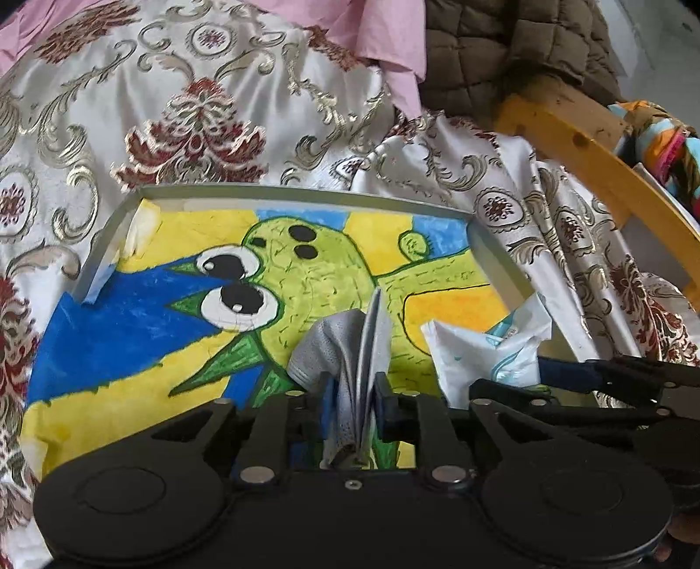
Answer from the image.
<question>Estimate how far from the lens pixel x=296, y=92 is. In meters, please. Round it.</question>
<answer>0.32</answer>
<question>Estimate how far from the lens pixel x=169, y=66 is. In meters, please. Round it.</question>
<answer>0.24</answer>
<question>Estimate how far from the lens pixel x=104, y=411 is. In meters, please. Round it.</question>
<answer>0.13</answer>
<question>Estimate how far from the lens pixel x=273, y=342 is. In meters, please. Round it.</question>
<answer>0.20</answer>
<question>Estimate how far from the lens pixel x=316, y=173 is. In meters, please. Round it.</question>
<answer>0.36</answer>
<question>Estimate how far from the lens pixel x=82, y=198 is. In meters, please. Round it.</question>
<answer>0.20</answer>
